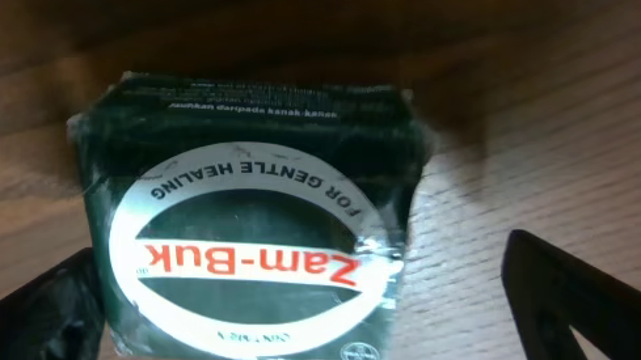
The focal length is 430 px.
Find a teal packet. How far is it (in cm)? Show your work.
Location: (251, 177)
Edges: (86, 213), (407, 228)
Span in the image = sqrt((407 - 86)^2 + (228 - 213)^2) = 321 px
Actual span: about 6.2 cm
Distance = focal length * actual span / span in the image = 430 * 6.2 / 321 = 8.3 cm
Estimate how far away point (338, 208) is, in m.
0.079
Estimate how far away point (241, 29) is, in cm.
9.1
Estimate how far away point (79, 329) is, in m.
0.086
